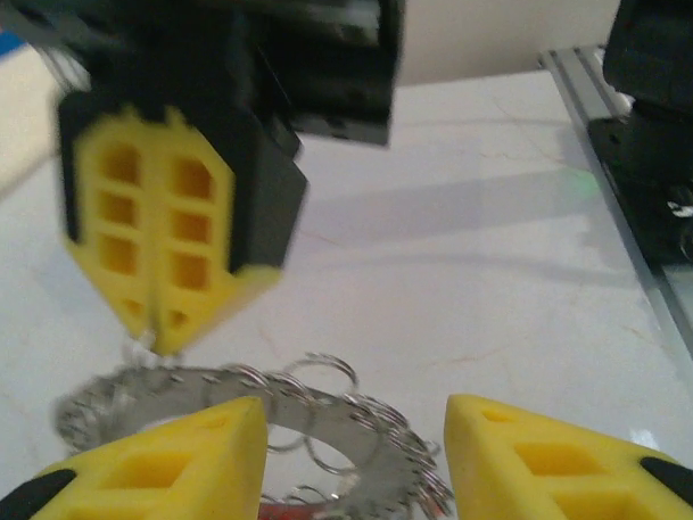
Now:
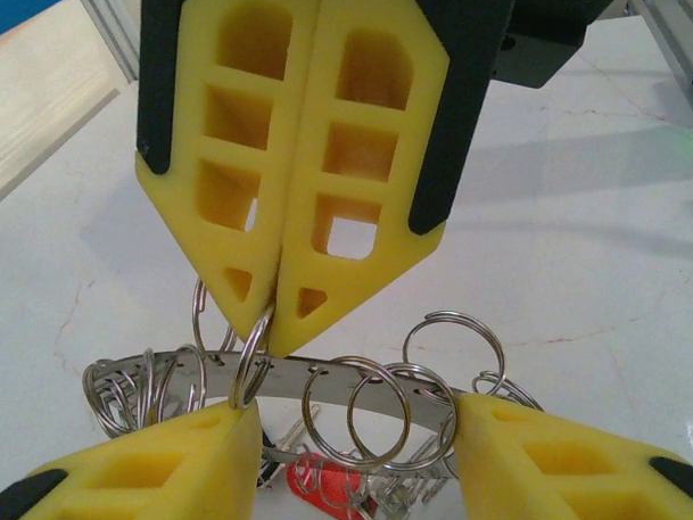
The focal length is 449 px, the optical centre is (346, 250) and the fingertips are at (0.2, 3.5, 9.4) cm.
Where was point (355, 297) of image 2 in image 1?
[207, 318]
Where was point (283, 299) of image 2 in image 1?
[162, 319]
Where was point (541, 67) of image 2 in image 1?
[373, 139]
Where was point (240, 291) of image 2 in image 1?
[135, 314]
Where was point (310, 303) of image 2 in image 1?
[178, 321]
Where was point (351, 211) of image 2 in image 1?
[193, 262]
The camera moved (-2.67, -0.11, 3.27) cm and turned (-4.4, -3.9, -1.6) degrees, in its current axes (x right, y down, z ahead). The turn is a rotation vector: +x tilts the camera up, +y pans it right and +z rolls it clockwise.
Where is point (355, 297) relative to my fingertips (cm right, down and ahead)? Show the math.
Same point in image 1: (207, 318)
Lens distortion: small
Without the rotation = (207, 318) rotated by (4.4, 3.9, 1.6) degrees = (240, 279)
Shift in x = 240 - 355 = -115 px
Pixels from centre = 240 - 346 = -106 px
Depth = (focal length × move right - pixels from centre × move ahead) / shift = (449 × (-2.67) - (-106) × 3.27) / (-115) = (-1198.83 - (-346.62)) / (-115) = -852.21 / (-115) = 7.4 cm
Right of the camera = (x - centre x) × depth / focal length = (355 - 346) × 7.4 / 449 = 0.1 cm
Down from the camera = (y - centre y) × depth / focal length = (297 - 250) × 7.4 / 449 = 0.8 cm
Offset = (right, down, depth) - fingertips = (0.1, 0.8, 7.4) - (0.2, 3.5, 9.4) = (-0.1, -2.7, -2.0) cm
If I closed now, would that point be between the fingertips? no
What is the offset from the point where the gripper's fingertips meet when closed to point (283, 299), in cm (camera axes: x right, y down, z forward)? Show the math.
Same point in image 1: (162, 319)
Lens distortion: small
Without the rotation = (162, 319) rotated by (4.4, 3.9, 1.6) degrees = (197, 278)
Shift in x = 197 - 283 = -86 px
Pixels from centre = 197 - 346 = -149 px
Depth = (focal length × move right - pixels from centre × move ahead) / shift = (449 × (-2.67) - (-149) × 3.27) / (-86) = (-1198.83 - (-487.23)) / (-86) = -711.6 / (-86) = 8.3 cm
Right of the camera = (x - centre x) × depth / focal length = (283 - 346) × 8.3 / 449 = -1.2 cm
Down from the camera = (y - centre y) × depth / focal length = (299 - 250) × 8.3 / 449 = 0.9 cm
Offset = (right, down, depth) - fingertips = (-1.2, 0.9, 8.3) - (0.2, 3.5, 9.4) = (-1.4, -2.6, -1.1) cm
If I closed now, would that point be between the fingertips? no
